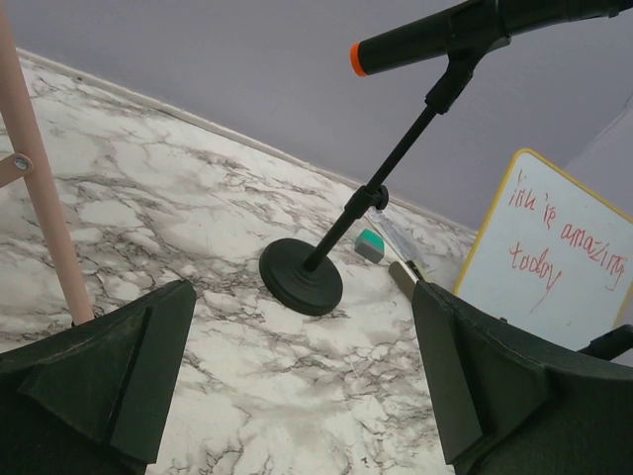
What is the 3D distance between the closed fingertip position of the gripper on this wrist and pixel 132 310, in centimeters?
6.2

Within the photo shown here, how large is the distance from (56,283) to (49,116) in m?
0.246

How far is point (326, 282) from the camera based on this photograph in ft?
1.583

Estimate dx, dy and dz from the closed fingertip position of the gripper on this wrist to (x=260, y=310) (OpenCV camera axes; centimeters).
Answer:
(-5.7, 5.4, 26.6)

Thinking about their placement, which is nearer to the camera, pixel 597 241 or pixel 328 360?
pixel 328 360

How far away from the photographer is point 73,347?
0.267 ft

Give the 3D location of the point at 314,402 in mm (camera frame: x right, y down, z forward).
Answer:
(-6, 153, 370)

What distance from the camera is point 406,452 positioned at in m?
0.386

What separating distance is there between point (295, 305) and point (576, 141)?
78.3cm

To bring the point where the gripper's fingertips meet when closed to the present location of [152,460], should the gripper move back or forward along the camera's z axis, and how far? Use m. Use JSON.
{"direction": "back", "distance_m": 0.035}

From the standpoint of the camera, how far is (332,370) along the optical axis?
410 millimetres

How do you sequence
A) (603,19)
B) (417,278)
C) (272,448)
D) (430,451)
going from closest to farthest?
(272,448) < (430,451) < (417,278) < (603,19)

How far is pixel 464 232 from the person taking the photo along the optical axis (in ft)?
3.058

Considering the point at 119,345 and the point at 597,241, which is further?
the point at 597,241

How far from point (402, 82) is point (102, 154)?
1.608ft

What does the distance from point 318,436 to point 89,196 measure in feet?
1.081

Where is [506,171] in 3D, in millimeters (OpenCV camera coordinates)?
(304, -115, 626)

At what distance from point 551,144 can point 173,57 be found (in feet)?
2.553

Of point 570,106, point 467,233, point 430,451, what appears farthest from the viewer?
point 467,233

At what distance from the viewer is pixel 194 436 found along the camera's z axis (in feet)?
0.956

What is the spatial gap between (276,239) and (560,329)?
52.9 cm

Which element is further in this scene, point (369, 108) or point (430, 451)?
point (369, 108)

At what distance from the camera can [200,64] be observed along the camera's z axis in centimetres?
59.1

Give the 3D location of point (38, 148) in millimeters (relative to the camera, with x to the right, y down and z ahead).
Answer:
(-146, -48, 198)

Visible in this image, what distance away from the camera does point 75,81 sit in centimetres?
52.3

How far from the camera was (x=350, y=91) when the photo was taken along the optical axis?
669mm

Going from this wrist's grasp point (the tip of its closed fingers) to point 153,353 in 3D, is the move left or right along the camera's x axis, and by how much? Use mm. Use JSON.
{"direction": "left", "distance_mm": 42}
